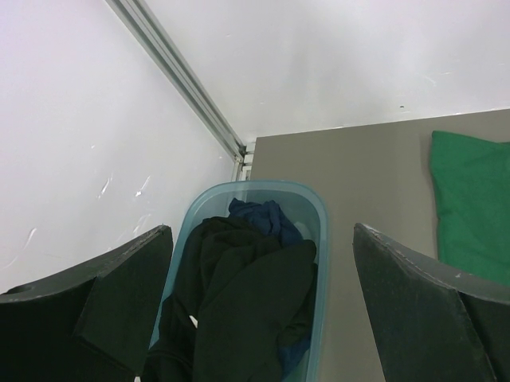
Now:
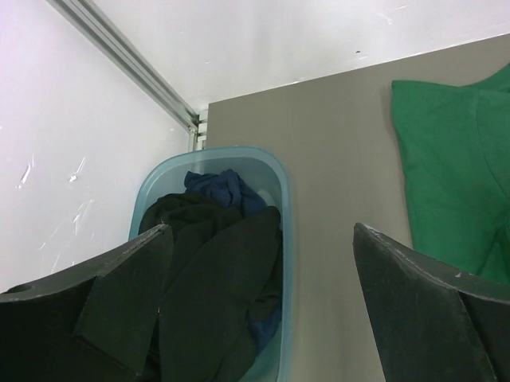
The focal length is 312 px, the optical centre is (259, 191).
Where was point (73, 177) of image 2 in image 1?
[138, 193]
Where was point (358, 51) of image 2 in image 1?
[402, 106]
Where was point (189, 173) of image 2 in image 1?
[234, 199]
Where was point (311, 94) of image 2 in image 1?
[353, 139]
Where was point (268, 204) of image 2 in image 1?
[304, 237]
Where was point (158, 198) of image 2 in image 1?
[204, 219]
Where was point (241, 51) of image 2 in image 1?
[294, 96]
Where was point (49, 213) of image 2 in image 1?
[116, 222]
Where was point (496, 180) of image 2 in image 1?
out of view
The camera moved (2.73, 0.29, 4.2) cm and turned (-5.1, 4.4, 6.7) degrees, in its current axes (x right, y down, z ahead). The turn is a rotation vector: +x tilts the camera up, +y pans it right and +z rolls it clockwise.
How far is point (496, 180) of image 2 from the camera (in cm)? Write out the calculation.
In image 1: out of view, so can't triangulate
Depth by eye: about 38.9 cm
